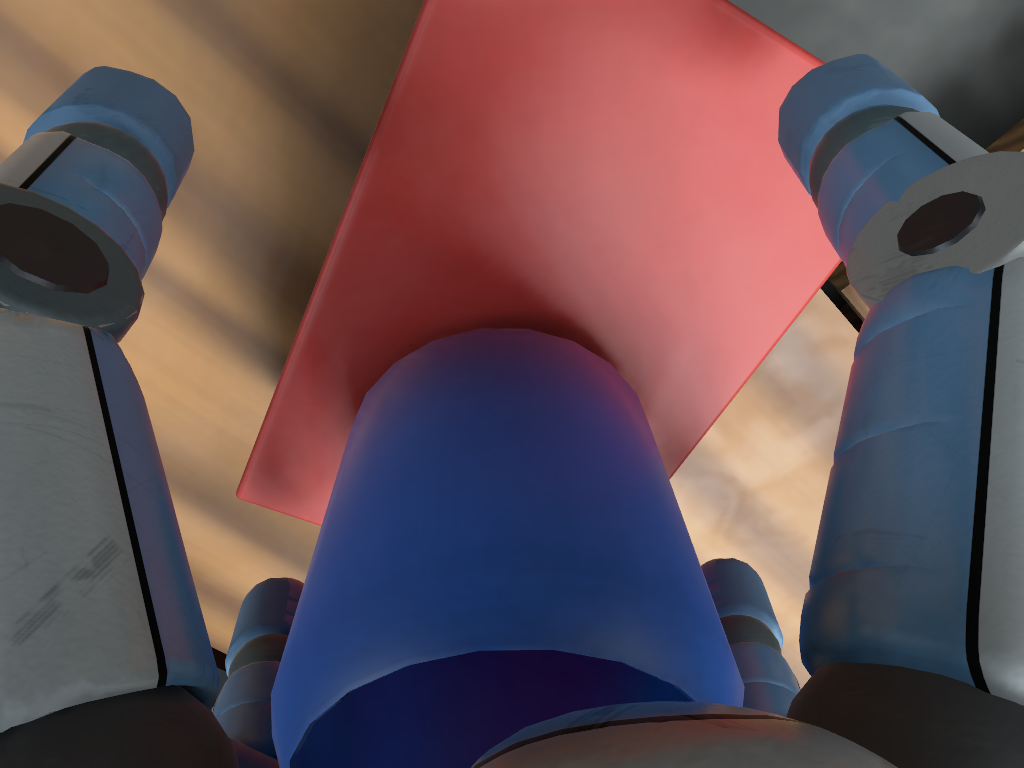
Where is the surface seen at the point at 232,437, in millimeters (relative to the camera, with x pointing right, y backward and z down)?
(-112, -269, 21)

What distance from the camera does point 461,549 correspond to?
10.5cm

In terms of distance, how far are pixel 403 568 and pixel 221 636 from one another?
10.80 inches

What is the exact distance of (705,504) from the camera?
0.295 metres

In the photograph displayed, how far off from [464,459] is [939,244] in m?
0.081

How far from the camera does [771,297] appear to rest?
0.179m

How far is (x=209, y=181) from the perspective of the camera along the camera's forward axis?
8.56 inches

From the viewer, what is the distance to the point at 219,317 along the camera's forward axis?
0.795 feet

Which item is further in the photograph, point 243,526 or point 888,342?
point 243,526

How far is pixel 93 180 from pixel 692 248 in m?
0.131

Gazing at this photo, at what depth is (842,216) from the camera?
3.62 inches

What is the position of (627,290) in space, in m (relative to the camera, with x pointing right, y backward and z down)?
(0.030, -0.177, -0.024)

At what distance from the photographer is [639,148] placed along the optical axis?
158mm

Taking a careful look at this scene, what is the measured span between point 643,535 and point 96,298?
0.290 feet

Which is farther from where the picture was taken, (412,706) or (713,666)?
(412,706)

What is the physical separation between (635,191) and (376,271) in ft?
0.221

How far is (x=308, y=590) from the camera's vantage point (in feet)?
0.401

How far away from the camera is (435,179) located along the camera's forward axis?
16.0 cm

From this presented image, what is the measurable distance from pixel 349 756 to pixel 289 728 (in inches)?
1.68

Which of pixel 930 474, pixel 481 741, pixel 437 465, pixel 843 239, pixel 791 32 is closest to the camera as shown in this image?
pixel 930 474

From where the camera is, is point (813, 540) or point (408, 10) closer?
point (408, 10)

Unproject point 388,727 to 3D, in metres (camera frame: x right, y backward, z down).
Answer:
(-0.029, -0.157, 0.080)

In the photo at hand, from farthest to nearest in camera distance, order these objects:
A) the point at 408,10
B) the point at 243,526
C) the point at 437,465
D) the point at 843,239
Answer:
the point at 243,526 > the point at 408,10 > the point at 437,465 > the point at 843,239
